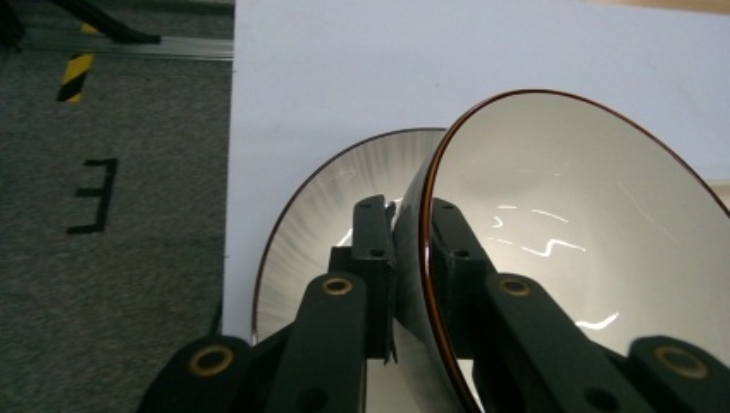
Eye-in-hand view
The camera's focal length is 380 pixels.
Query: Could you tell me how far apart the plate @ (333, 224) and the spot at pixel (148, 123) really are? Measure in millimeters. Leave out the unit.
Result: 970
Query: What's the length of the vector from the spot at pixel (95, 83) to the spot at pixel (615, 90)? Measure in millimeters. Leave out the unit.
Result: 1170
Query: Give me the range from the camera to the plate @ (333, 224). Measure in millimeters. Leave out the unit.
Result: 173
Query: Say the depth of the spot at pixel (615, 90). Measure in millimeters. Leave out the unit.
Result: 296
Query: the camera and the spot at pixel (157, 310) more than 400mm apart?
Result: yes
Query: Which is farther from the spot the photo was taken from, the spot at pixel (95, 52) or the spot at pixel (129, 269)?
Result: spot at pixel (95, 52)
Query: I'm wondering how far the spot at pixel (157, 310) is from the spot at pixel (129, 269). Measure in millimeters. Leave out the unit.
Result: 110
